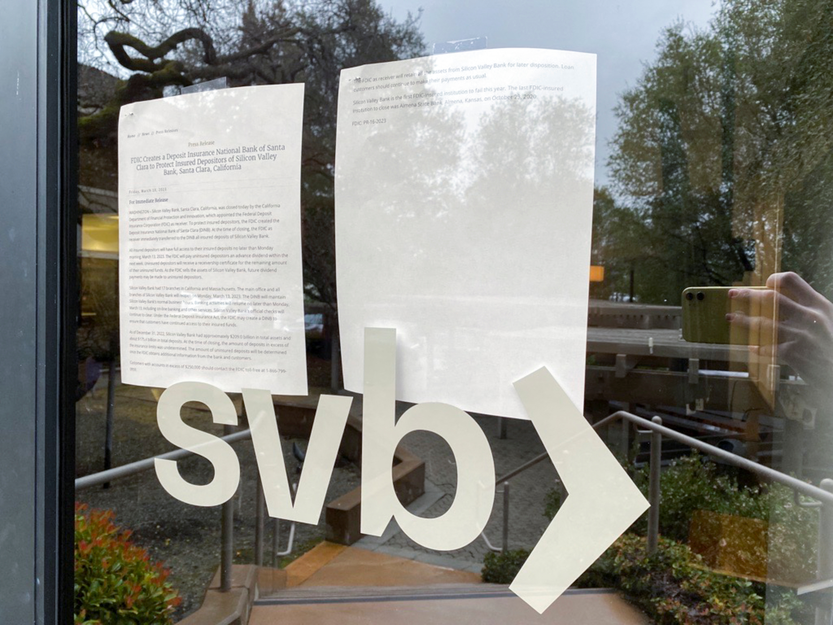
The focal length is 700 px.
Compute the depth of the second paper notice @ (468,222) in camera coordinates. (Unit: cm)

54.0

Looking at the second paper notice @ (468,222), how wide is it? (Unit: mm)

196

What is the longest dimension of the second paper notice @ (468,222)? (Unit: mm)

275

